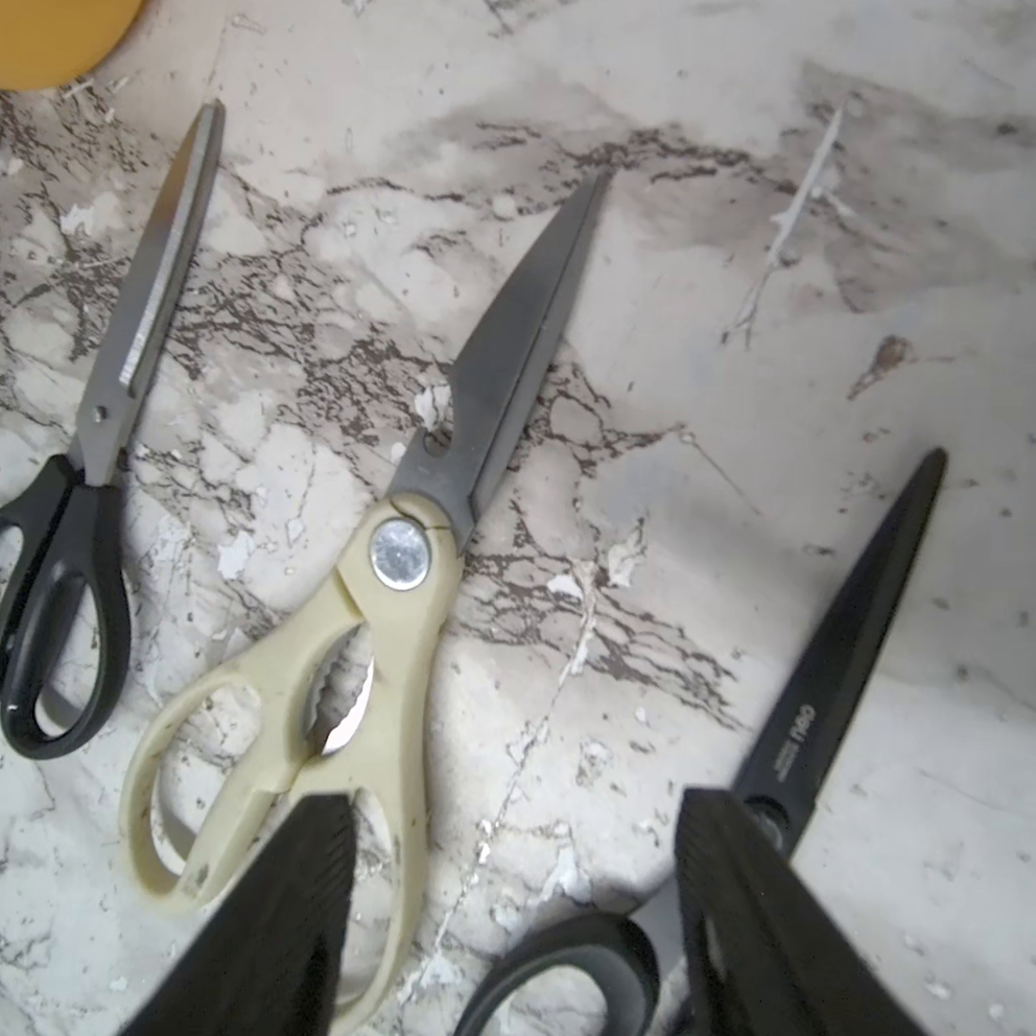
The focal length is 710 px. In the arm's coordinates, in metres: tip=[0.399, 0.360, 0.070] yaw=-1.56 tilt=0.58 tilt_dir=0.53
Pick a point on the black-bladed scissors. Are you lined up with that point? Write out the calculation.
Black-bladed scissors: at (626, 951)
Spot straight below the gripper: (575, 707)
Offset right in the picture: about 0.012 m
Offset up in the picture: about -0.042 m
Picture right, in the arm's axes = (cos(yaw), sin(yaw)) = (cos(-1.56), sin(-1.56)) = (0.011, -1.000)
Picture up, in the arm's axes = (-sin(yaw), cos(yaw)) = (1.000, 0.011)
Move = offset right * picture right + offset up * picture up = 0.012 * (0.011, -1.000) + (-0.042) * (1.000, 0.011) = (-0.042, -0.012) m
New position = tip + move = (0.399, 0.360) + (-0.042, -0.012) = (0.357, 0.348) m
Length of the move = sqrt((-0.042)^2 + (-0.012)^2) = 0.044 m
Lined up (within 0.02 m)? 0.044 >= 0.02, so no
